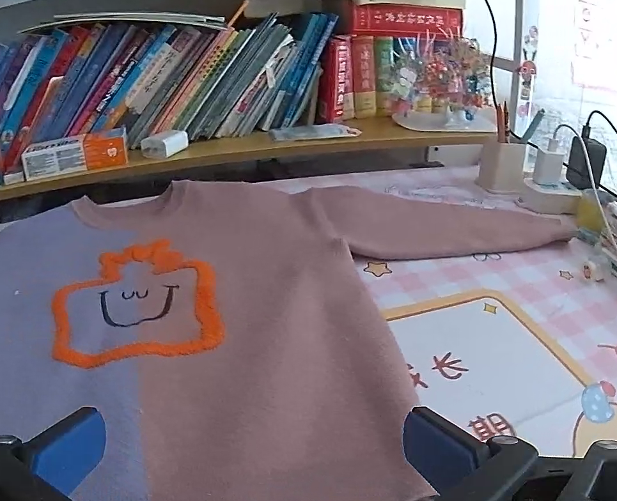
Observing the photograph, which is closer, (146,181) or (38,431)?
(38,431)

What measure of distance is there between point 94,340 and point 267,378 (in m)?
0.139

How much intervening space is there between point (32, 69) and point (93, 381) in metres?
0.487

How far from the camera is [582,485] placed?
6.8 centimetres

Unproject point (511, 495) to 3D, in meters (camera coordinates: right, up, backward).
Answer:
(0.037, -0.042, -0.071)

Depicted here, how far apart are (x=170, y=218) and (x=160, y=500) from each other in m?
0.346

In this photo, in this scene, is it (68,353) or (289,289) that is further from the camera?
(289,289)

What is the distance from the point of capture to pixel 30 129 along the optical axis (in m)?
0.573

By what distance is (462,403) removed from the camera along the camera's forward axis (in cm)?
29.4

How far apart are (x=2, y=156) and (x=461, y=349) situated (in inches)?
24.52

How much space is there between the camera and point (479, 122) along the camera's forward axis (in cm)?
75.7

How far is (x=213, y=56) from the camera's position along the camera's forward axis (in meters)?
0.629

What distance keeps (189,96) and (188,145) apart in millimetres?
72

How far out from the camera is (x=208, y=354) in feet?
1.044

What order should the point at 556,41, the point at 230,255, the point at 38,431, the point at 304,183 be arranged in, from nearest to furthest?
the point at 38,431 < the point at 230,255 < the point at 304,183 < the point at 556,41

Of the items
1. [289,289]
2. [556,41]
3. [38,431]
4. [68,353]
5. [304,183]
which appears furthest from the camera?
[556,41]

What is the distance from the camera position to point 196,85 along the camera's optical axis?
638 mm

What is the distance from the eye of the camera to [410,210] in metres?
0.538

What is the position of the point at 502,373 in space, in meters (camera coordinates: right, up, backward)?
(0.142, -0.085, -0.319)

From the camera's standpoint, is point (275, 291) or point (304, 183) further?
point (304, 183)

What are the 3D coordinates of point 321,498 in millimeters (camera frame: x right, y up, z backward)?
(10, -128, -225)

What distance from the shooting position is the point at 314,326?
347 mm

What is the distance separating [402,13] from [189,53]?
33.6 cm
